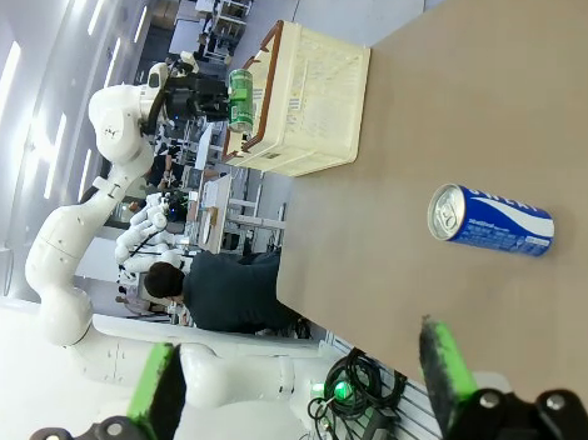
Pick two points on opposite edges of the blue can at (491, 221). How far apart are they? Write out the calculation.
Actual span ≈ 5.0 cm
Endpoints: (486, 248), (496, 196)
Span in the image = √((496 − 486)² + (248 − 196)²) = 53 px
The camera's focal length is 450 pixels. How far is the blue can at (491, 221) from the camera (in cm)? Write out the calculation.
Distance from the camera = focal length × actual span / span in the image = 450 × 5.0 / 53 = 42.5 cm
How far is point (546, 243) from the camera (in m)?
0.418
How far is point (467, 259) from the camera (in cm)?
54.5
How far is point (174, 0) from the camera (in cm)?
482.9
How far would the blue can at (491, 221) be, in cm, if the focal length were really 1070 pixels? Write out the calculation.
Distance from the camera = focal length × actual span / span in the image = 1070 × 5.0 / 53 = 100.9 cm
